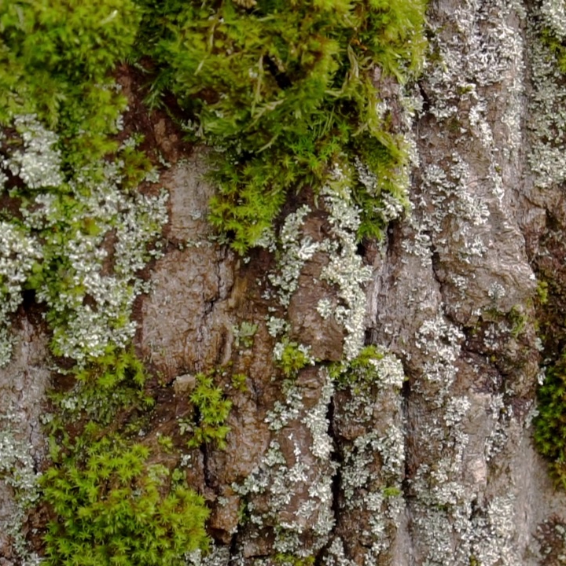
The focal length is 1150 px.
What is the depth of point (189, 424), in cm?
51.4
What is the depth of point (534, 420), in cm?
55.3
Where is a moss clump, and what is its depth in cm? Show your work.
Location: (118, 505)
Edge pixels: (42, 482), (207, 536)
Span in the image = √((207 - 42)² + (536 - 482)²) = 174 px
Physical span ≈ 7.7 cm
Depth = focal length · physical span / span in the image = 1150 · 7.7 / 174 = 50.9 cm
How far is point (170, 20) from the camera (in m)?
0.50
